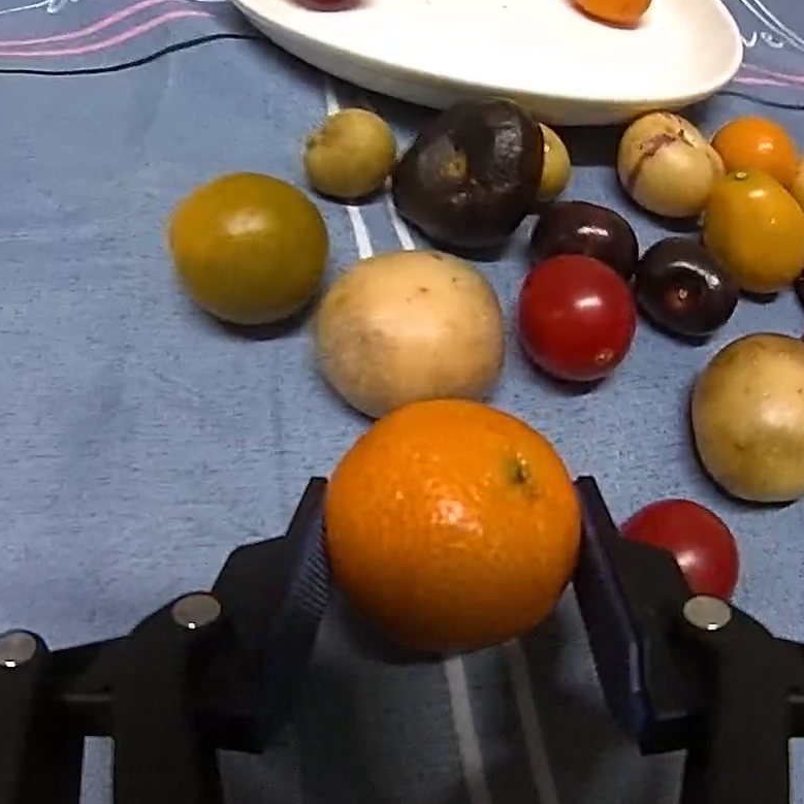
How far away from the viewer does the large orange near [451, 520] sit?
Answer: 9.1 cm
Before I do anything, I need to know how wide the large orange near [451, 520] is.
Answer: 4.1 cm
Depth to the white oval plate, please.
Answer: 27.9 cm
